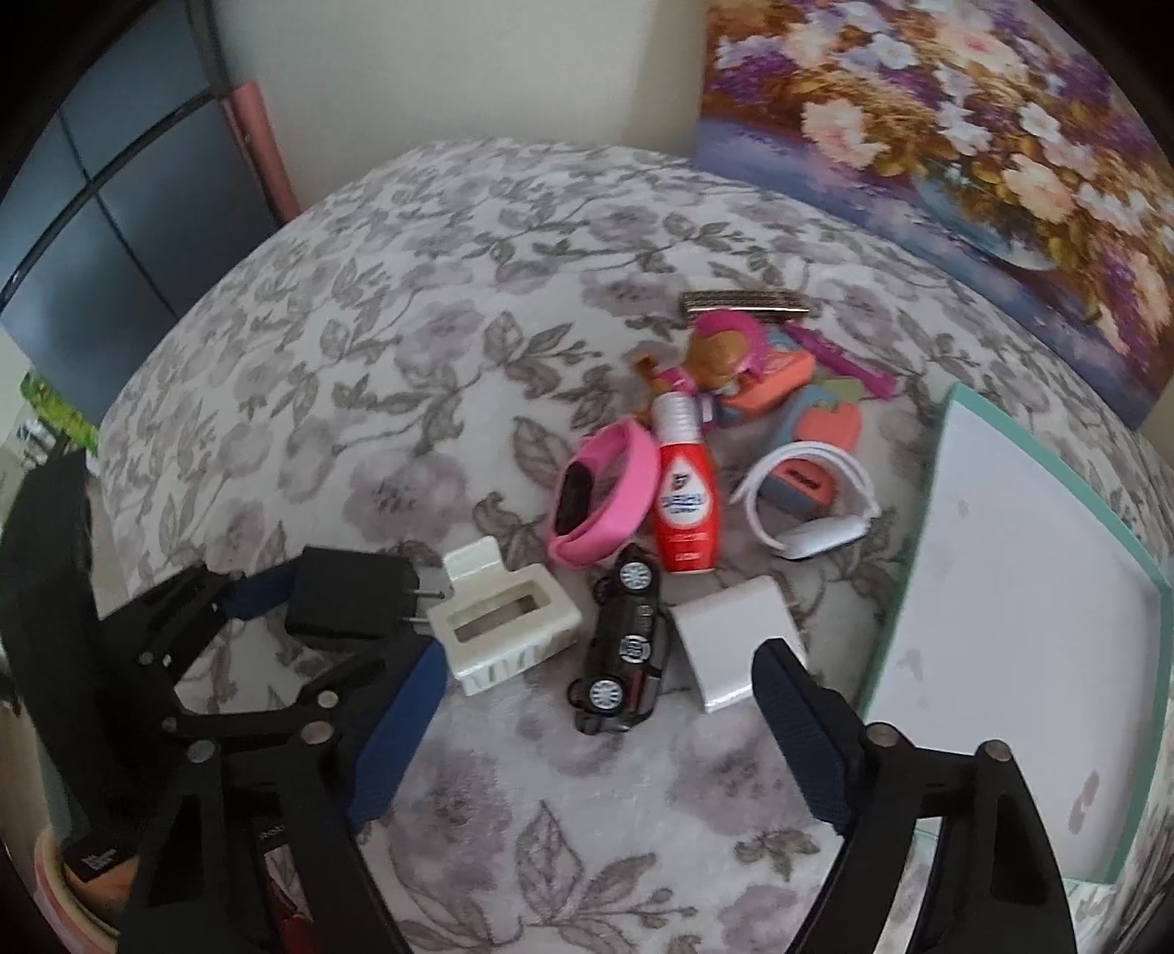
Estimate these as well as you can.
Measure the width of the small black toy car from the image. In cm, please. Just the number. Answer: 2.8
